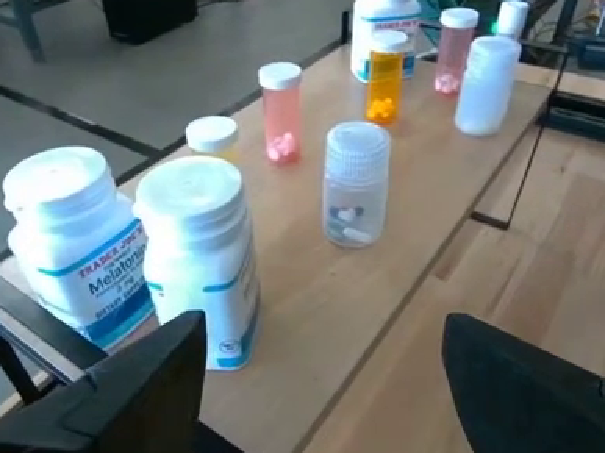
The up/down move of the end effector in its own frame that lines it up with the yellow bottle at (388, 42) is 7.1 centimeters up.
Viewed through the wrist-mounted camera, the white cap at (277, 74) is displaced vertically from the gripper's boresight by 5.1 centimeters up.
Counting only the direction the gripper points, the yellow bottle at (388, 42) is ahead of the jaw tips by 27.9 centimeters.
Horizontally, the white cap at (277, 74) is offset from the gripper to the left.
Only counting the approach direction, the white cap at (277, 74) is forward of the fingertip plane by 23.5 centimeters.
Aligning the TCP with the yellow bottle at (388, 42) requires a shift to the right.
